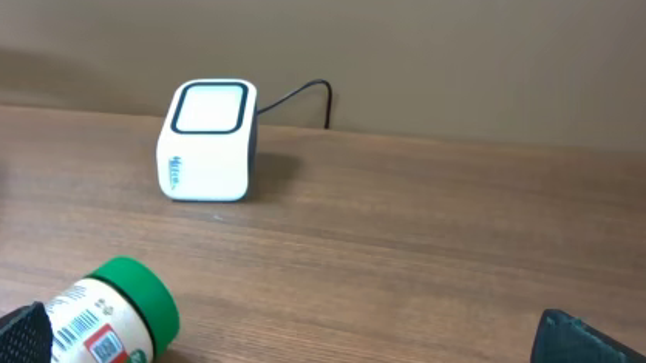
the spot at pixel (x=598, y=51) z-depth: 55 centimetres
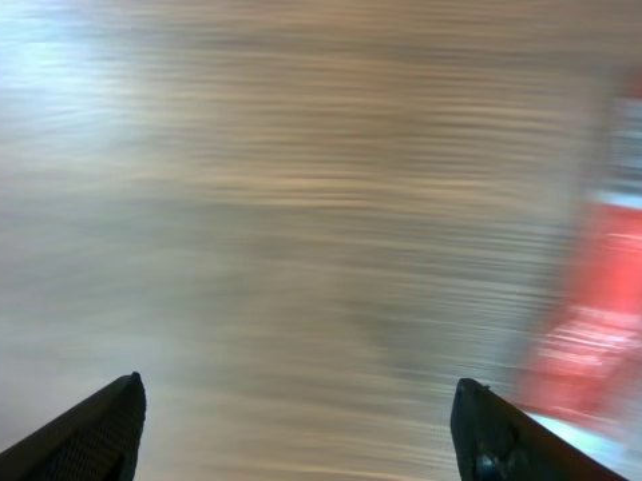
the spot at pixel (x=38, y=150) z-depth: 15 centimetres
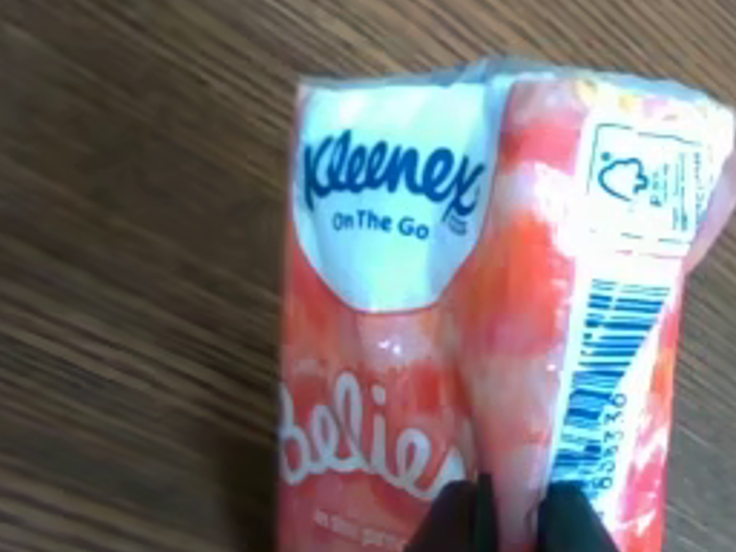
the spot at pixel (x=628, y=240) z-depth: 8 centimetres
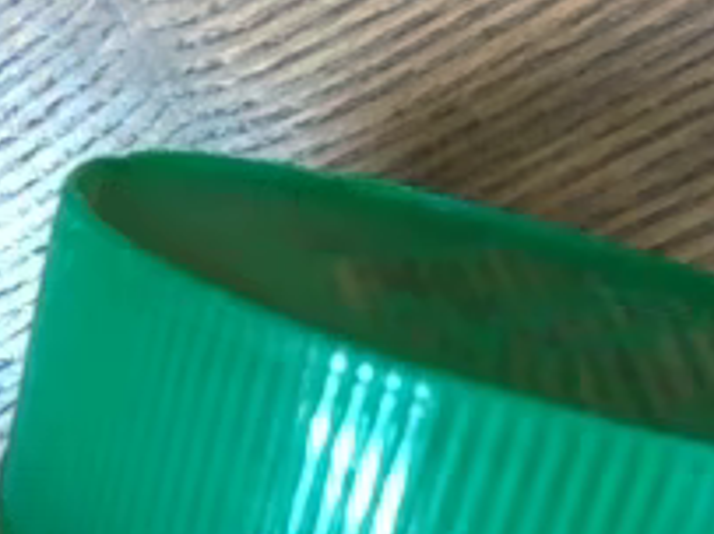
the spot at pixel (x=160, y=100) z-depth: 12 centimetres
